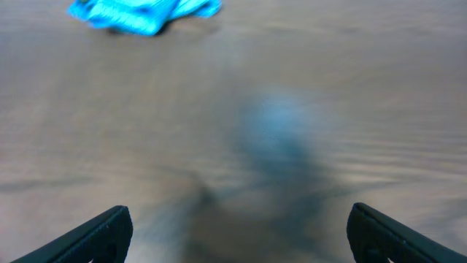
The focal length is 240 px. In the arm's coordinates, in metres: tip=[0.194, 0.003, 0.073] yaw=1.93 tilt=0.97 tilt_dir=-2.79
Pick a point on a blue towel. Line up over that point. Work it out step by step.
Blue towel: at (135, 17)
Going straight down, the gripper lands at: (232, 237)
Error right in the picture ≈ -0.107 m
Error up in the picture ≈ 0.214 m
Picture right, in the arm's axes = (cos(yaw), sin(yaw)) = (cos(1.93), sin(1.93)) = (-0.352, 0.936)
Picture up, in the arm's axes = (-sin(yaw), cos(yaw)) = (-0.936, -0.352)
Move = error right × picture right + error up × picture up = -0.107 × (-0.352, 0.936) + 0.214 × (-0.936, -0.352) = (-0.163, -0.175) m
Target = tip + move = (0.194, 0.003) + (-0.163, -0.175) = (0.031, -0.172) m
Length of the move = √((-0.163)² + (-0.175)²) = 0.239 m
Lined up before the move (within 0.02 m)? 0.239 ≥ 0.02, so no
